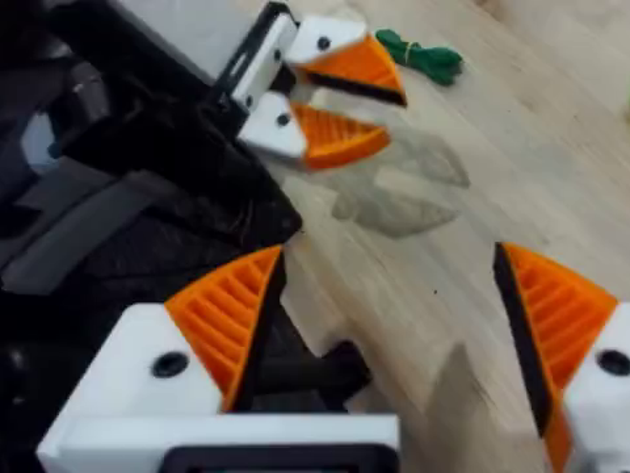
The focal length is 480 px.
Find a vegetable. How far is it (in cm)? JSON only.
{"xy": [421, 55], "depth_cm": 48.7}
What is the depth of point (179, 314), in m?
0.171
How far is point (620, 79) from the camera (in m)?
0.430
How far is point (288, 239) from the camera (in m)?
0.515
